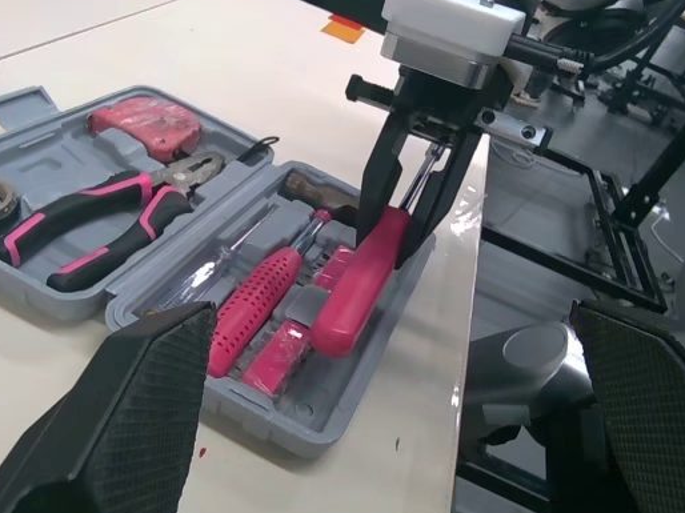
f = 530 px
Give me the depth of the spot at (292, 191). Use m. 0.362
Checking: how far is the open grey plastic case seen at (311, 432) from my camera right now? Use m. 0.218
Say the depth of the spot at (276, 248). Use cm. 30.7
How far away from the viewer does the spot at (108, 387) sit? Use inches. 2.6
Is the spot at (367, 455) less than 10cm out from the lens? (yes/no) no
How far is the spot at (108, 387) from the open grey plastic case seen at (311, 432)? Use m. 0.163
